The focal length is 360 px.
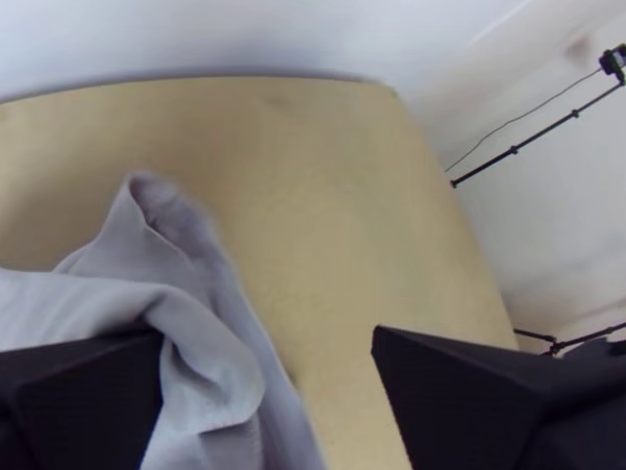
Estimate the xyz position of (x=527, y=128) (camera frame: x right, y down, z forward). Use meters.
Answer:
(0.881, -0.429, 1.232)

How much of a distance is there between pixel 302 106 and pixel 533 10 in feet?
2.354

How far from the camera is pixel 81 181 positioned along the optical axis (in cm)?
23.1

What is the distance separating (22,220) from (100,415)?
0.214 metres

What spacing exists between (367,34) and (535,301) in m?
1.765

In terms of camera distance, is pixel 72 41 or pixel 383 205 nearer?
pixel 72 41

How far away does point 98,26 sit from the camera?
226 mm

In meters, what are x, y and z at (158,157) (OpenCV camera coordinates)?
(-0.129, -0.066, 0.281)

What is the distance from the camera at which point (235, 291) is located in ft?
0.908

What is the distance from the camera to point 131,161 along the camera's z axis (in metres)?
0.264

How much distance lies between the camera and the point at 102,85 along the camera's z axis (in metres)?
0.295

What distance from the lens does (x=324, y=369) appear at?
30.6 centimetres

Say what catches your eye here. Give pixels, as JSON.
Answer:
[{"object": "t-shirt", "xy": [203, 373]}]

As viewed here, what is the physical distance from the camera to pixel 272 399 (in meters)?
0.262

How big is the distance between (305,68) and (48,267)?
1.416 ft

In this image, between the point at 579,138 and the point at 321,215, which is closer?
the point at 321,215

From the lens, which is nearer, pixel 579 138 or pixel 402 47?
pixel 402 47

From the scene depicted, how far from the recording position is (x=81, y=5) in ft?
0.636
